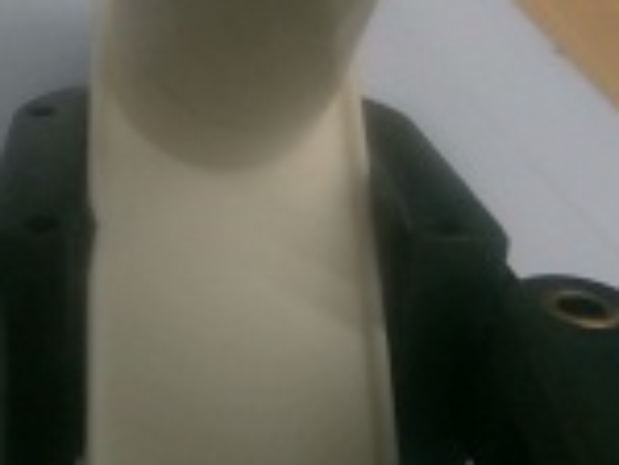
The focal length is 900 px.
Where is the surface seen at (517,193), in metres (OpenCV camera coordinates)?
(0.053, -0.011, 0.255)

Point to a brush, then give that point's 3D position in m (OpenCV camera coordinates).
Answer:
(251, 60), at (-0.006, -0.017, 0.088)

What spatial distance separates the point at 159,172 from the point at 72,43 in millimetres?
103

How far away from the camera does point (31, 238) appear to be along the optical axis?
7.9 cm

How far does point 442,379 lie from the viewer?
88mm

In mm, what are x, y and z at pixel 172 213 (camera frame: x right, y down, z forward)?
(-14, -2, 91)

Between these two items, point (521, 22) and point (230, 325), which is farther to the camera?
point (521, 22)

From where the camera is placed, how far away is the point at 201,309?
8.6cm

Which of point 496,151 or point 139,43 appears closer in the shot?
point 139,43

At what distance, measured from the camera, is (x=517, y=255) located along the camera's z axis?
245 mm

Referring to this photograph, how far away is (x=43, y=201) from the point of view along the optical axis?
0.083 meters

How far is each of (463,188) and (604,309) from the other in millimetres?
18

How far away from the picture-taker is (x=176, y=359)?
83 mm

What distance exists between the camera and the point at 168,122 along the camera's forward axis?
0.094 metres

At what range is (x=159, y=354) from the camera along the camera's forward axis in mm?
83

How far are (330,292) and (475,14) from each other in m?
0.202

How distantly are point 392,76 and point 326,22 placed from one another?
0.158 m

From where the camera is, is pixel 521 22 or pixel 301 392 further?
pixel 521 22
